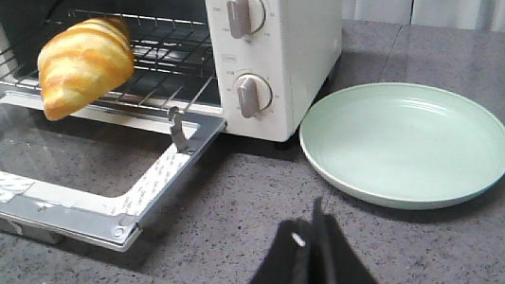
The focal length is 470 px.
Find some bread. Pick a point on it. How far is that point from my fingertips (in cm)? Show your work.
Where the fingertips would meet: pixel (312, 254), depth ≈ 11.7 cm
Bread: pixel (87, 61), depth ≈ 40.6 cm
Ahead = object depth − fingertip depth = 40.6 − 11.7 = 28.9 cm
Right of the fingertips ≈ -18.7 cm
Down from the fingertips ≈ -8.8 cm
Total distance = √(ahead² + right² + down²) = √(28.9² + (-18.7)² + (-8.8)²) = 35.5 cm
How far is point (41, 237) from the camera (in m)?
0.371
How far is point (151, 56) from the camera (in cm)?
59.5
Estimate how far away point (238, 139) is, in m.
0.488
